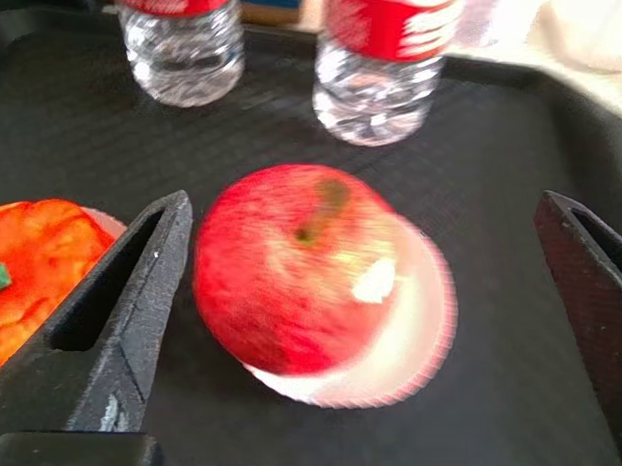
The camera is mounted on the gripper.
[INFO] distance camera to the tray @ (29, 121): 29.9 centimetres.
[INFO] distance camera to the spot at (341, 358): 16.9 centimetres.
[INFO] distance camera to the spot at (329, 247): 16.0 centimetres.
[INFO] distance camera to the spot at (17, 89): 31.4 centimetres.
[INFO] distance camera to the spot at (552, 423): 21.5 centimetres.
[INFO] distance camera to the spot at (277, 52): 35.1 centimetres.
